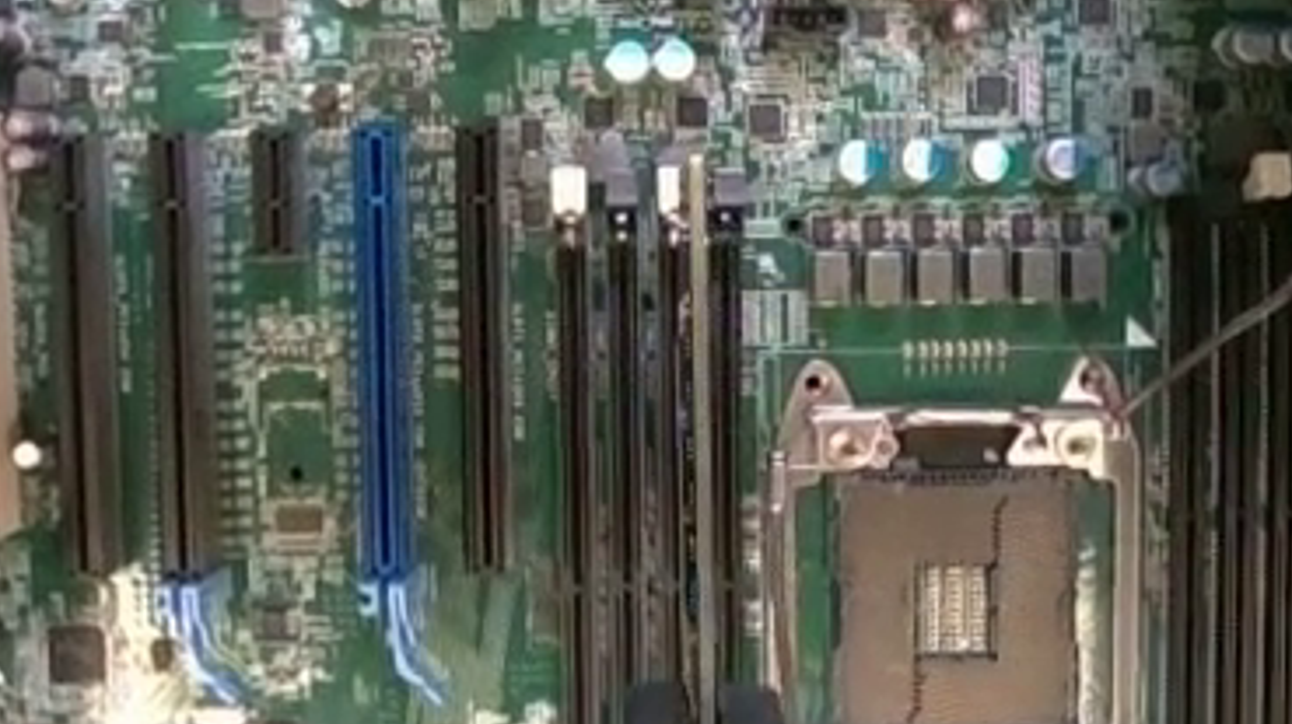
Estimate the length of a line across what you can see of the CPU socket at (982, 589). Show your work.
Real span ≈ 7.8 cm
Edges: (765, 589), (1139, 589)
Span in the image = 1139 - 765 = 374 px
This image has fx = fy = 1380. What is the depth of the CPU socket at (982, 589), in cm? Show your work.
Distance from the camera = focal length × real span / span in the image = 1380 × 7.8 / 374 = 28.8 cm
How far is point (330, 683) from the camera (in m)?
0.289
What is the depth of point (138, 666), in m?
0.289
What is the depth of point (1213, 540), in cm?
28.6
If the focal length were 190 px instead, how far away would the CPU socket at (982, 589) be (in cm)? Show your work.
Distance from the camera = focal length × real span / span in the image = 190 × 7.8 / 374 = 4.0 cm
